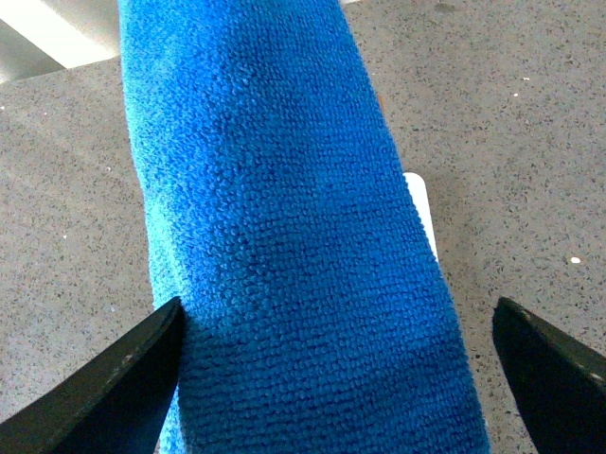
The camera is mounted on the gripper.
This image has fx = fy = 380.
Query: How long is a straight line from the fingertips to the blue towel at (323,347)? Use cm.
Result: 1.7 centimetres
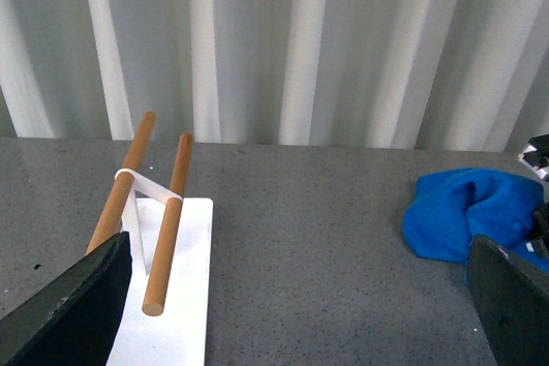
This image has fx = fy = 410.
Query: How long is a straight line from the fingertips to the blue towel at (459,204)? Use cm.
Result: 40.4 centimetres
